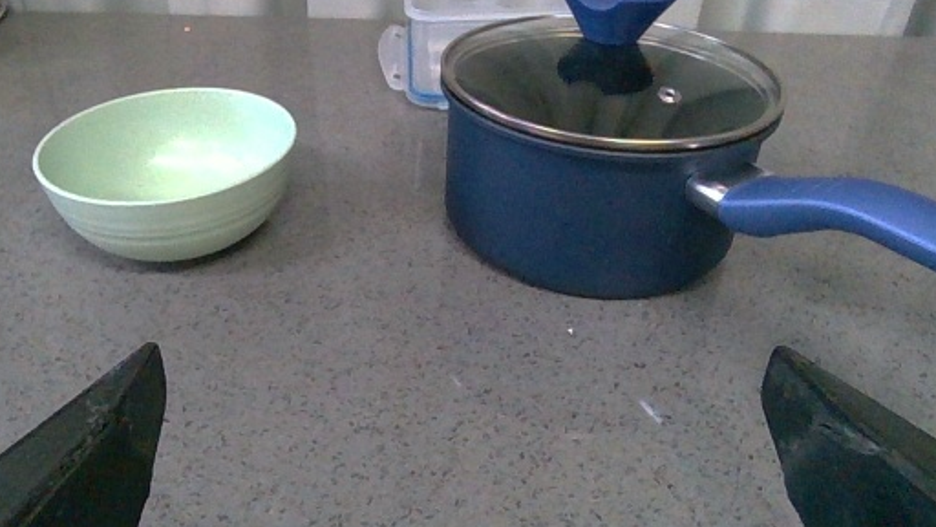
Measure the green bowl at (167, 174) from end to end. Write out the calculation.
Physical size ~ 12.1 cm
Endpoints: (35, 174), (287, 174)
Size in pixels = 287 - 35 = 252 px
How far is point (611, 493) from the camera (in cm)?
26.0
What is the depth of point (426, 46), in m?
0.533
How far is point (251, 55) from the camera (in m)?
0.654
